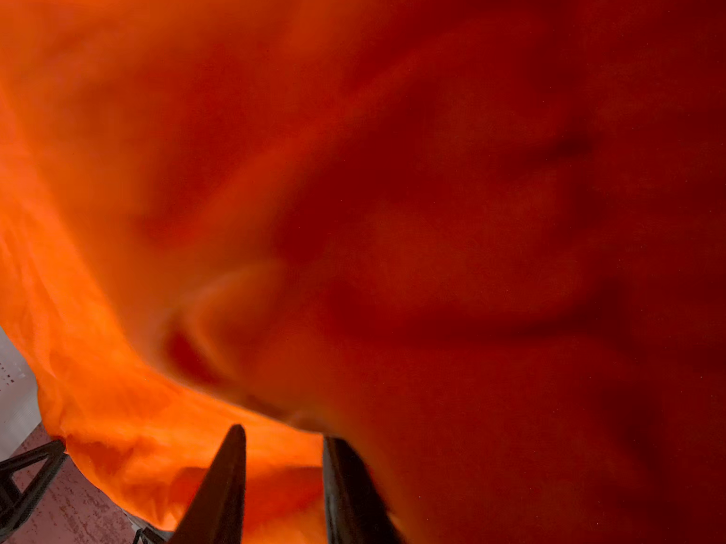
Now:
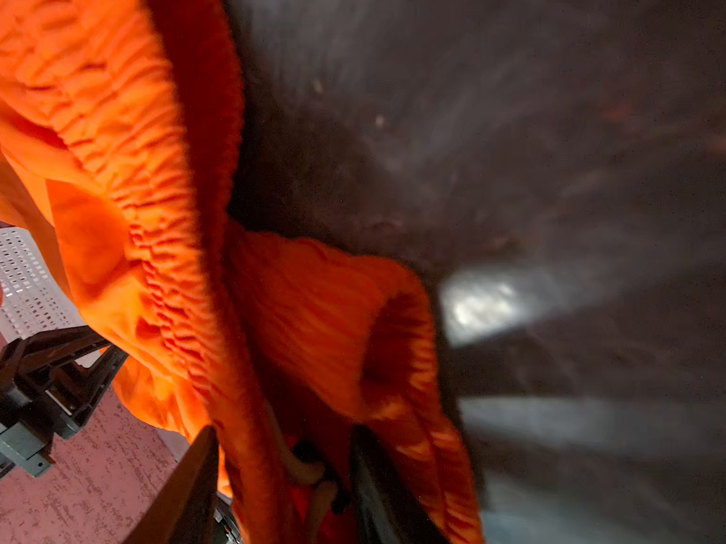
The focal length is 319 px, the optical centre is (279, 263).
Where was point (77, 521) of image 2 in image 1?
out of view
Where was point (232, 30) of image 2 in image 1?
moved
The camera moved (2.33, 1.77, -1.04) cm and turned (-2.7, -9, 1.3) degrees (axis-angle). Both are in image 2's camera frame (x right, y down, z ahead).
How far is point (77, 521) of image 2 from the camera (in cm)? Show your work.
Match in image 1: out of view, so can't triangulate
Depth by eye ≈ 67.3 cm
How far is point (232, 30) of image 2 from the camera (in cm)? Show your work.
Match in image 1: it moved, so can't triangulate
Depth by eye ≈ 6.3 cm
